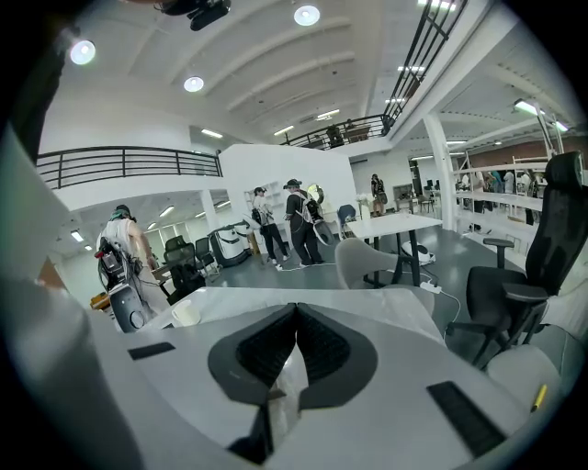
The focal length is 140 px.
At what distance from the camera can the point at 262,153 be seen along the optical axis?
357.8 centimetres

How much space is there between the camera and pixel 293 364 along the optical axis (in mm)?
253

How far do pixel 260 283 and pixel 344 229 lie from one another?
7.813 ft

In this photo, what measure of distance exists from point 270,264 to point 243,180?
9.108 feet

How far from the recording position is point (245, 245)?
4.18 metres

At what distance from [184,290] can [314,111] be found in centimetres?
890.7

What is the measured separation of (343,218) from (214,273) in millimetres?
3658

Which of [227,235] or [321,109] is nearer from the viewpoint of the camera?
[227,235]

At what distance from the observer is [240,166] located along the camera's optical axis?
3898 mm

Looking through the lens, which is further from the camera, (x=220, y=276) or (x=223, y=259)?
(x=223, y=259)

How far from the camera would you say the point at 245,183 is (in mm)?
3985

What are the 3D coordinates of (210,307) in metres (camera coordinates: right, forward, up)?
(-0.412, 0.564, -0.346)

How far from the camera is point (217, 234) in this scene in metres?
3.39

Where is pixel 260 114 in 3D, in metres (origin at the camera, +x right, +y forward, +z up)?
(-1.763, 5.424, 6.010)

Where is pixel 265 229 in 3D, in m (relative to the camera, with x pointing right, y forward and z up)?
(-0.661, 2.889, 0.132)

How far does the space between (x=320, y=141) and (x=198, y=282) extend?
5851 millimetres

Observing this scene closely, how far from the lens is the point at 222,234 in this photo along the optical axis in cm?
345.1

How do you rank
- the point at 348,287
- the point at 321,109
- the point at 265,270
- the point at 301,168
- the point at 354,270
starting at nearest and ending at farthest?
the point at 348,287 → the point at 354,270 → the point at 265,270 → the point at 301,168 → the point at 321,109

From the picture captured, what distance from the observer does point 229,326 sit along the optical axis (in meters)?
0.37

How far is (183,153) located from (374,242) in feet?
17.32

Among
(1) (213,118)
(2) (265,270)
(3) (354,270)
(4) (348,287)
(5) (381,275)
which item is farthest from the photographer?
(1) (213,118)

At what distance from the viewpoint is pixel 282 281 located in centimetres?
222.7

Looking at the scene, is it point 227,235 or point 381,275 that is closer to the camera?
point 381,275
